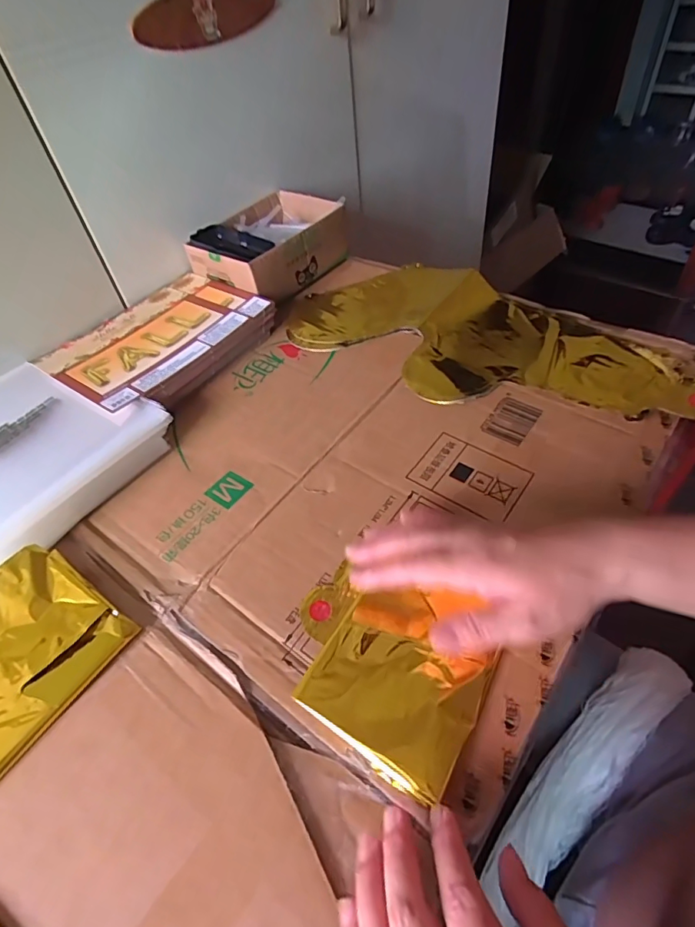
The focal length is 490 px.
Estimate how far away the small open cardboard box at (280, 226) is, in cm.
65.1
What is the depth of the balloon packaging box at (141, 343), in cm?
56.6
